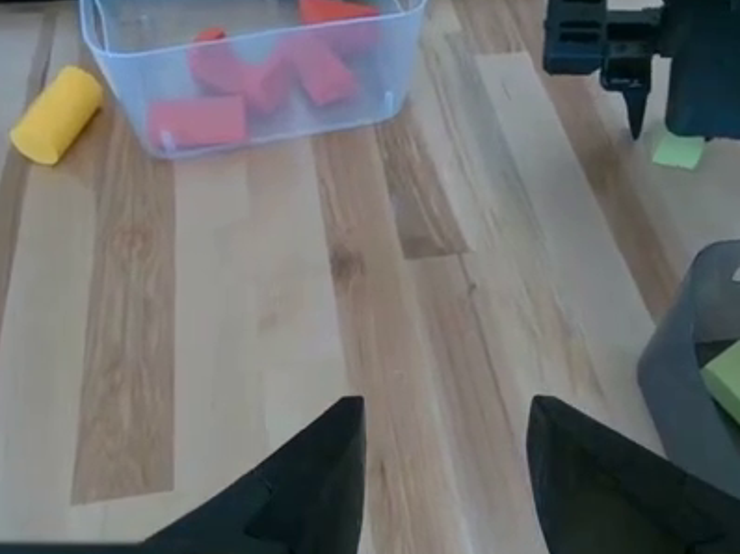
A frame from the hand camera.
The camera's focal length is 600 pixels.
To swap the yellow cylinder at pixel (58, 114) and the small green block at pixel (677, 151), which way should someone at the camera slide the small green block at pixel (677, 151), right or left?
Left

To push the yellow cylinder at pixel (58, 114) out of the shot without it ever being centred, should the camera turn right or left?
Right

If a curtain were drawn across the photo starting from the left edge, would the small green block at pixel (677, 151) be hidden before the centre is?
No

